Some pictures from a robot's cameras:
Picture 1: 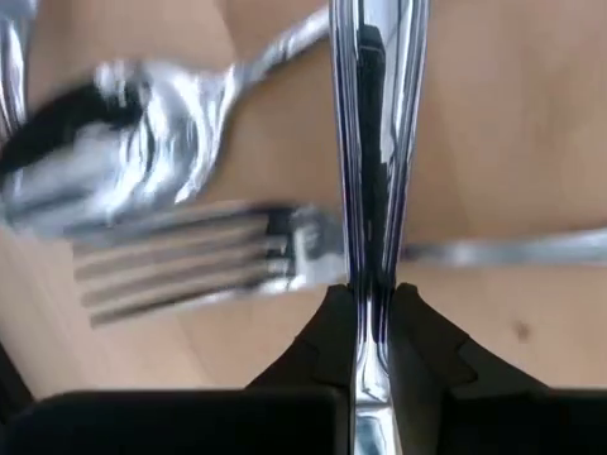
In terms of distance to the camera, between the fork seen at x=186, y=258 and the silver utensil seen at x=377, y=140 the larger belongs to the fork.
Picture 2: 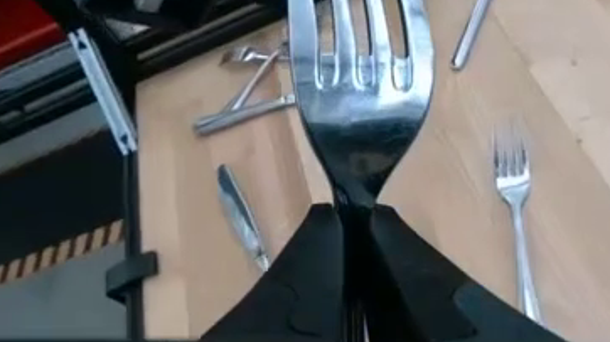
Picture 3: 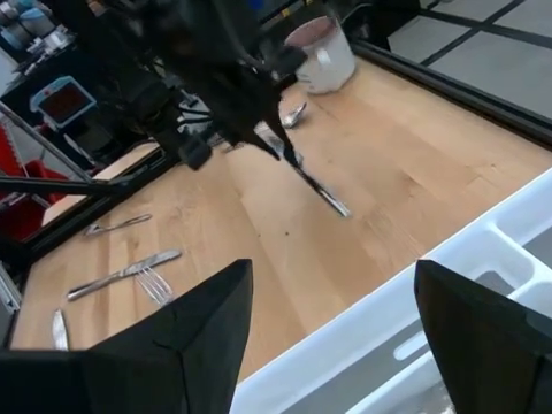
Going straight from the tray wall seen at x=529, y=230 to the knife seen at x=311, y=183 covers 10.1 inches.
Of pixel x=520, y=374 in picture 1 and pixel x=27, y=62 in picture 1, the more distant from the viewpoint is pixel x=27, y=62 in picture 1.
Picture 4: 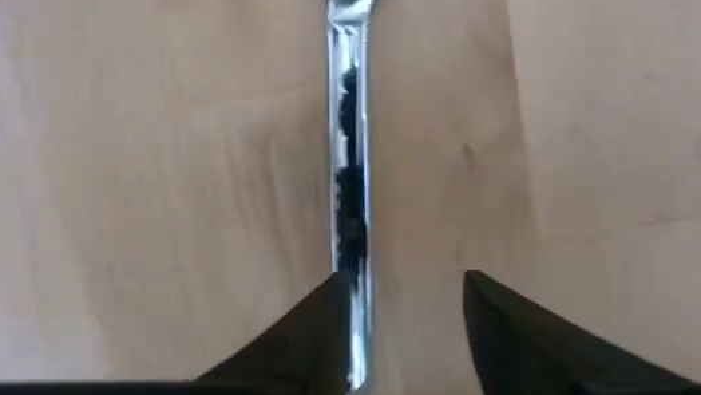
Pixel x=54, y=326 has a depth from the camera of 5.3 inches.
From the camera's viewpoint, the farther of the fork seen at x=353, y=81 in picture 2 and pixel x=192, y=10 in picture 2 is pixel x=192, y=10 in picture 2.
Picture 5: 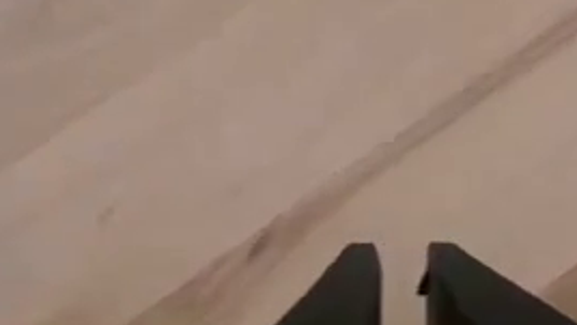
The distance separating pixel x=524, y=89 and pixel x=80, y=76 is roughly 4.1 inches.
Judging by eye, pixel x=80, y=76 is 6.6 inches from the camera.
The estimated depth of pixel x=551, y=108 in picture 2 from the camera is 19.1 inches.
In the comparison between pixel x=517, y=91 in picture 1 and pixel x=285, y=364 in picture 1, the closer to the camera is pixel x=285, y=364 in picture 1.
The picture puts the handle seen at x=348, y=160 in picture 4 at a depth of 4.6 inches.
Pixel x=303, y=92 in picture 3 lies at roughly 26.1 inches from the camera.
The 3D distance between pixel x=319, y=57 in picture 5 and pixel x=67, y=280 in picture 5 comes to 3.0 inches.
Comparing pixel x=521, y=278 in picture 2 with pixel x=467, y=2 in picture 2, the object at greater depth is pixel x=467, y=2 in picture 2.
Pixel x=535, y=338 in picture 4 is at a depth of 2.8 inches.
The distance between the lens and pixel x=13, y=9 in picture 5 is 6.8 inches.
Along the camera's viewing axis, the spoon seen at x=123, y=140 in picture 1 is 4.1 inches out.
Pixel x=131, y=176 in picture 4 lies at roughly 4.9 inches from the camera.
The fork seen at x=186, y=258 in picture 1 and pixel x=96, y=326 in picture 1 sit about 1.7 inches from each other.
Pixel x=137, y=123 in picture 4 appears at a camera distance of 4.8 inches.
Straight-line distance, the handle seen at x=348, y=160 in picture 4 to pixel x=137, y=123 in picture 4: 2.3 inches.
